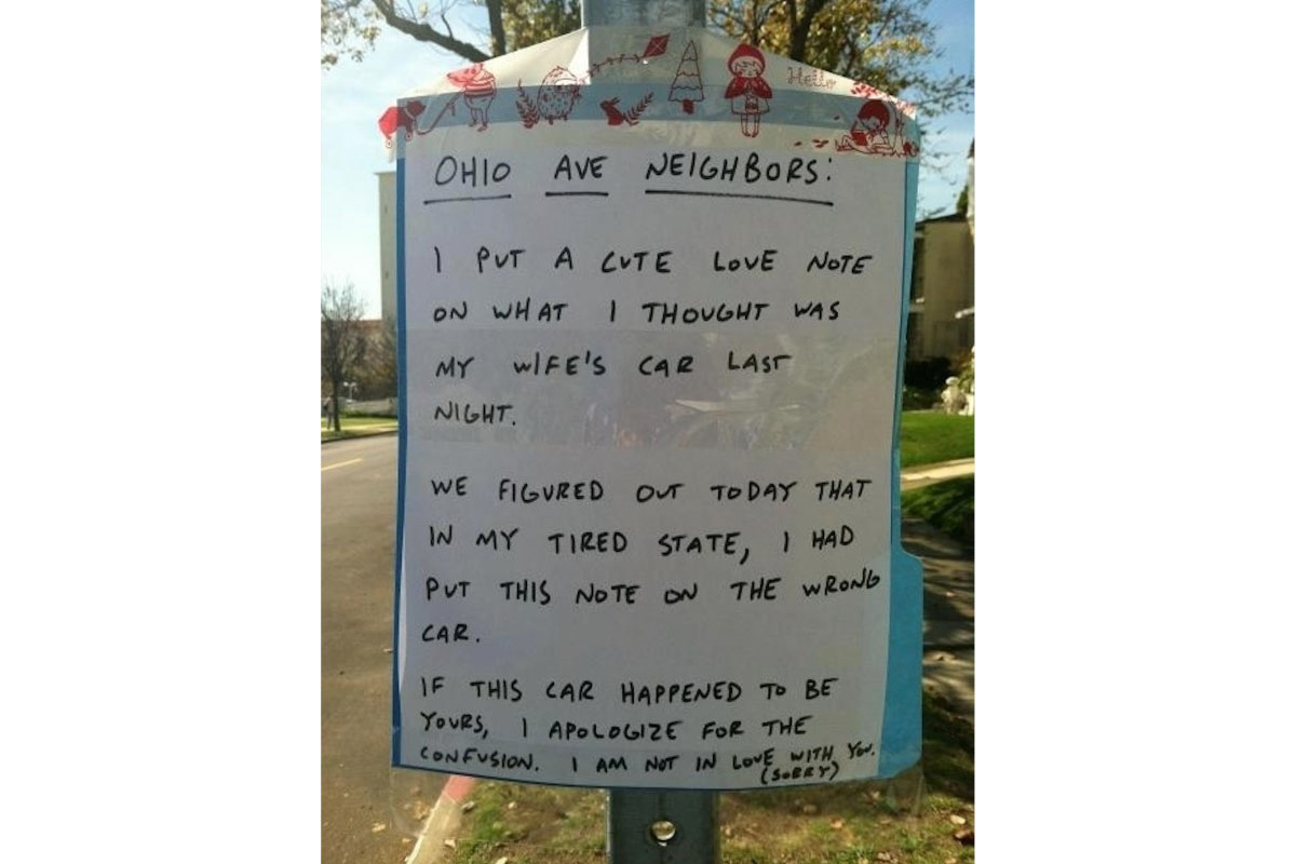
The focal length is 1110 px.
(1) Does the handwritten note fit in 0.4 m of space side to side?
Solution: yes
